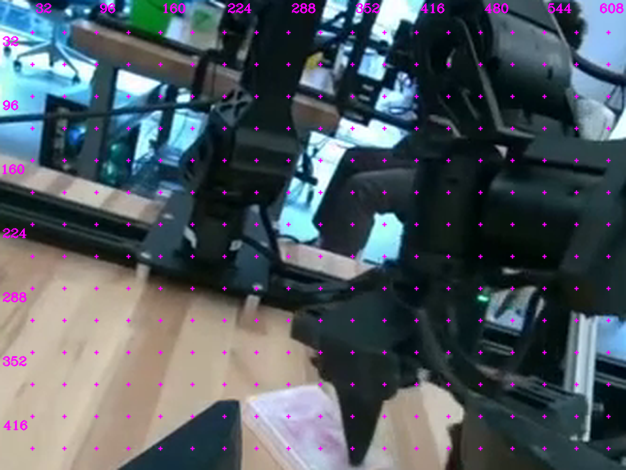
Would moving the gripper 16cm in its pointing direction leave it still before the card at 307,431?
yep
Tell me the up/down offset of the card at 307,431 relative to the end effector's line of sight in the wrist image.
17.2cm down
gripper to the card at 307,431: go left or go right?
left
